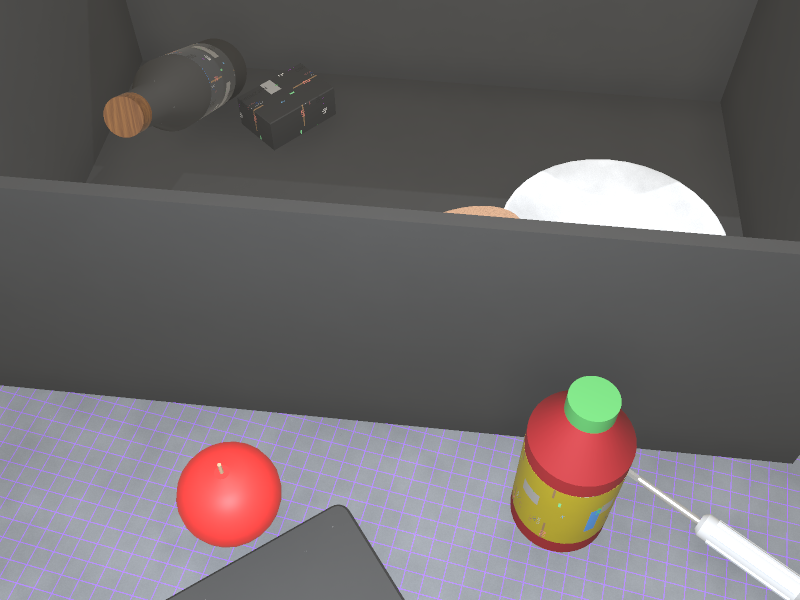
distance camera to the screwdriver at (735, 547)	22.3 in
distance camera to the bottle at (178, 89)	27.1 in
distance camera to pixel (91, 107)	30.9 in
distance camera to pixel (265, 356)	23.1 in
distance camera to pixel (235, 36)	33.8 in
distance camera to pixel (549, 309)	20.1 in
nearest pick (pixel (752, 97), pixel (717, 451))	pixel (717, 451)
